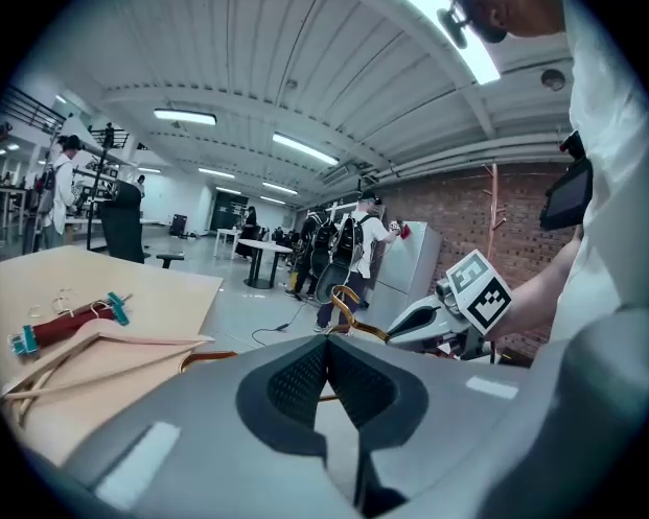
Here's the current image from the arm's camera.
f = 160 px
If I'm looking through this camera, how far away is pixel x=209, y=234? Measure in meters. Round it.
4.8 m

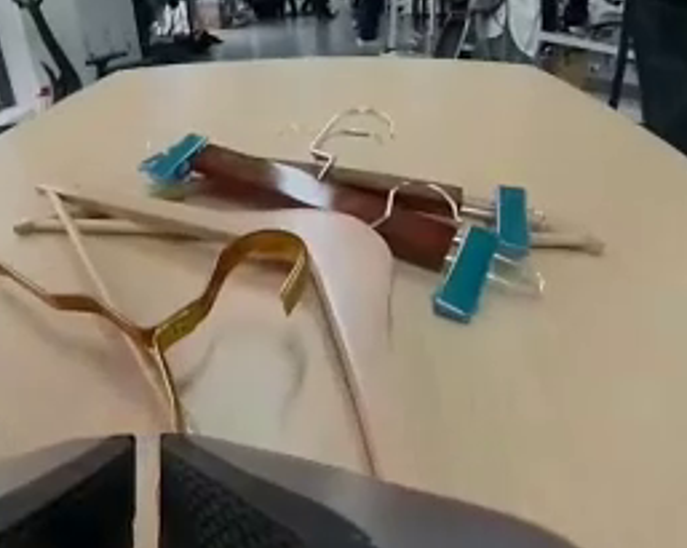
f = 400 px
If I'm looking through this camera, how far away is pixel x=279, y=97? Measure in meters. Round it.
0.6 m

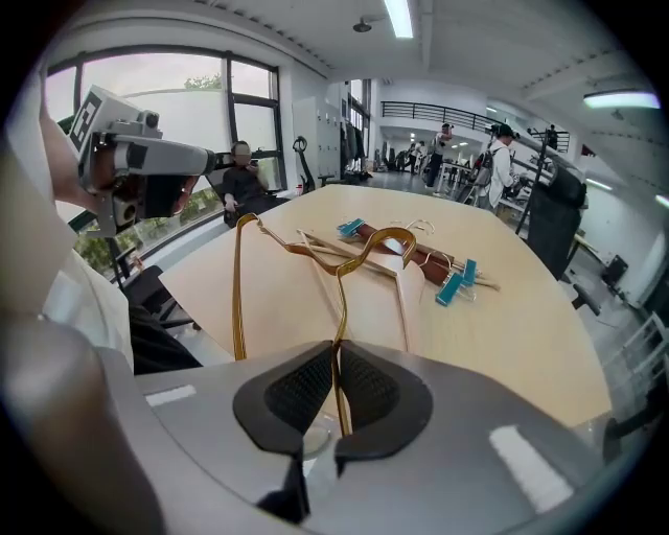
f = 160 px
If I'm looking through this camera, how far away is pixel x=289, y=186? Measure in meters. Round it.
2.8 m

